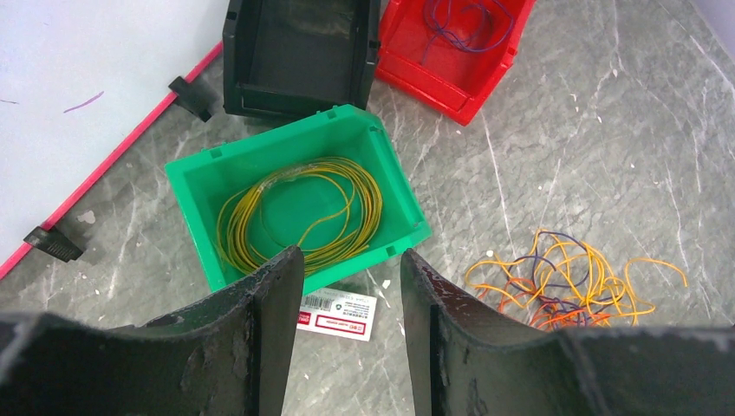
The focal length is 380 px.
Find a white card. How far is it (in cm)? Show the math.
Location: (335, 311)
Edge pixels: (333, 334), (341, 291)
Size in pixels = sqrt((341 - 333)^2 + (334 - 291)^2) = 44 px
True size: about 3.7 cm
Depth = focal length * true size / size in pixels = 380 * 3.7 / 44 = 32.0 cm
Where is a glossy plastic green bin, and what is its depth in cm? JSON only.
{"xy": [343, 132], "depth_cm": 31.5}
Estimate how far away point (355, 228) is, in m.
0.347
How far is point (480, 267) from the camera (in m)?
0.372
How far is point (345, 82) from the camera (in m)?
0.379
